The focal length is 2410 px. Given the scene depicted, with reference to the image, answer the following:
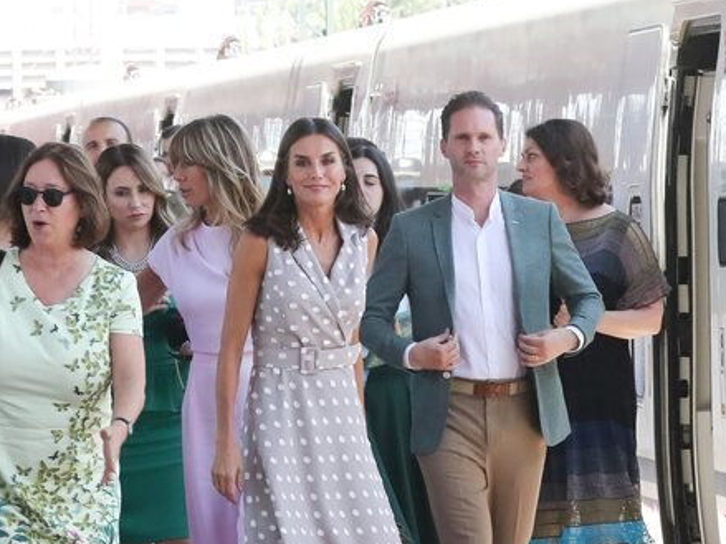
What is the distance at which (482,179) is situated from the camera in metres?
7.31

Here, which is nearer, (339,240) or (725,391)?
(339,240)

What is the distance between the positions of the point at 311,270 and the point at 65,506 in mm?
999

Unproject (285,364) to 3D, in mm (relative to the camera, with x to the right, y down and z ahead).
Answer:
(-220, 262, 6821)

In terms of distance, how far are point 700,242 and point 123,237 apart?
313 cm

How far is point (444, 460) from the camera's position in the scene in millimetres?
7224

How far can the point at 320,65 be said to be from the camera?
16789mm

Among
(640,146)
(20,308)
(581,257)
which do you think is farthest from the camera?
(640,146)

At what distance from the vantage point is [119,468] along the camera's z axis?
738 centimetres

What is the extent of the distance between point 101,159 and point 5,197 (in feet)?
3.65

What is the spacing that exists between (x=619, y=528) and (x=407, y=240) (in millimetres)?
1557

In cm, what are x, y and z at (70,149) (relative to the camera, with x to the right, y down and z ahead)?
(-79, -33, 649)

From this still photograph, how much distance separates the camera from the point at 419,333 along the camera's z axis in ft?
24.0

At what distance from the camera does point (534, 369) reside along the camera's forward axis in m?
7.29

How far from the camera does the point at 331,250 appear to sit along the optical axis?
273 inches

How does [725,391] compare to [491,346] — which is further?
[725,391]

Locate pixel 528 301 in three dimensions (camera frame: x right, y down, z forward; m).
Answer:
(0.50, 0.09, 7.29)

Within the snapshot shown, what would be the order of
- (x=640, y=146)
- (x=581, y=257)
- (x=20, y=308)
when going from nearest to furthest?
(x=20, y=308), (x=581, y=257), (x=640, y=146)

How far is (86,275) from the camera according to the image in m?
6.52

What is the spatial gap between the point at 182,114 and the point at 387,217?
42.4 ft

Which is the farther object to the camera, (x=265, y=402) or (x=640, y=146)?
(x=640, y=146)

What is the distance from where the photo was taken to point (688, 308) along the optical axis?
395 inches

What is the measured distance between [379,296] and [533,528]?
1235 mm
